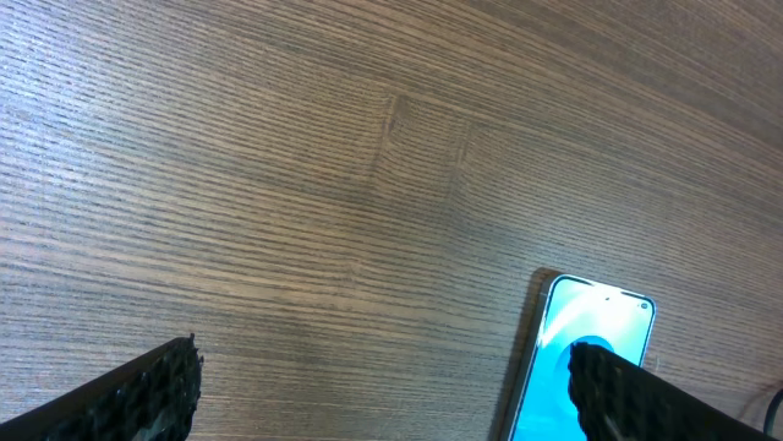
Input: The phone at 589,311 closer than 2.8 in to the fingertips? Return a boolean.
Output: False
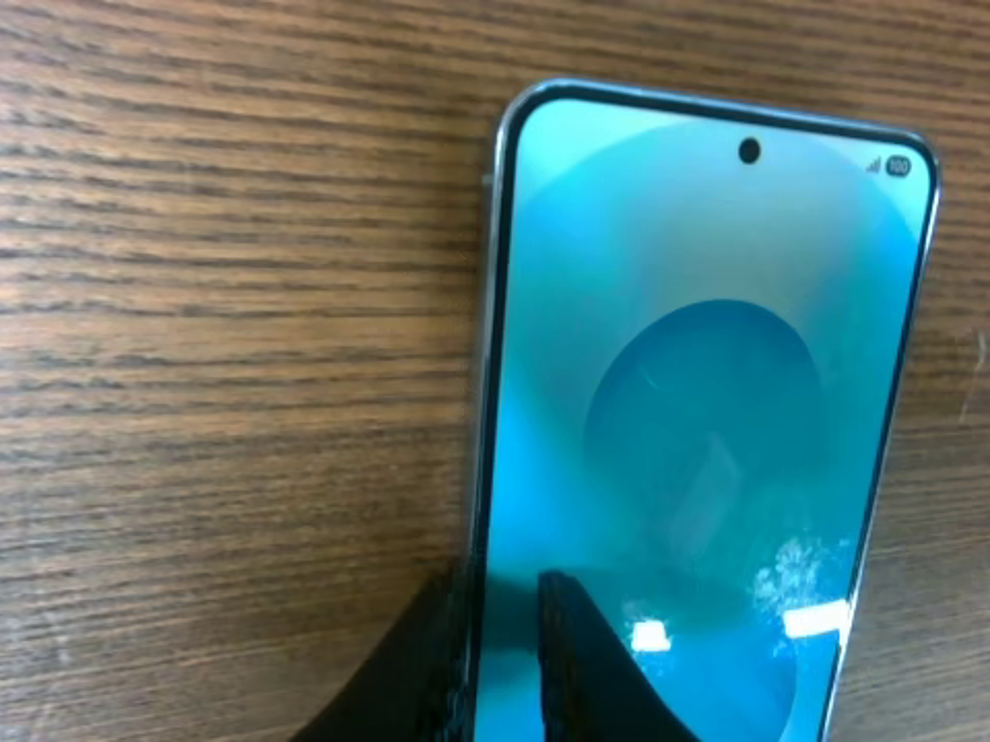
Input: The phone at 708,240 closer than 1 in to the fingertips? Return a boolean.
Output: False
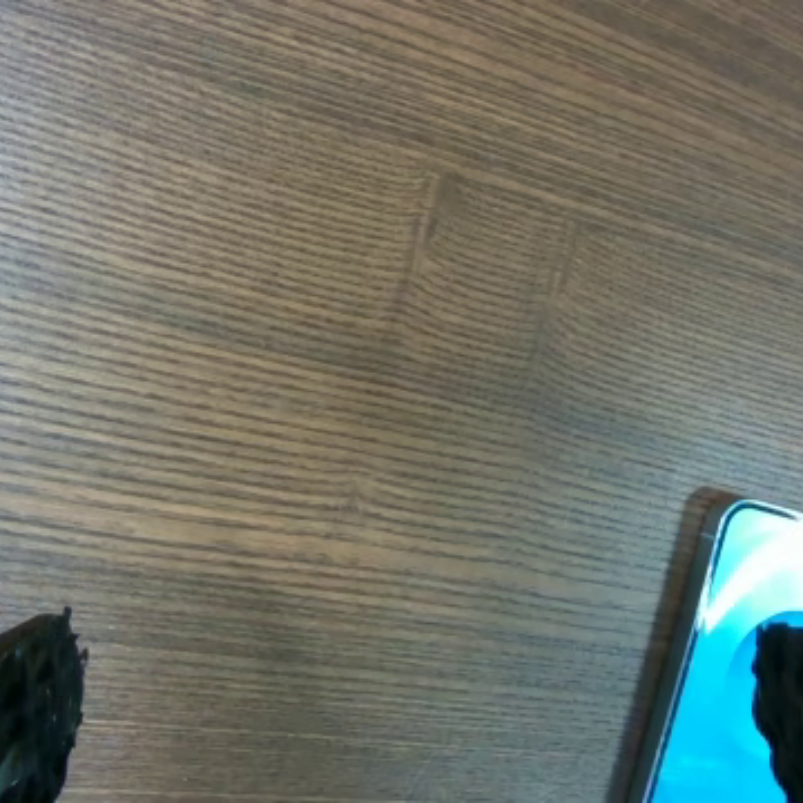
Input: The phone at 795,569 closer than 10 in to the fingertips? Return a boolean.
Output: True
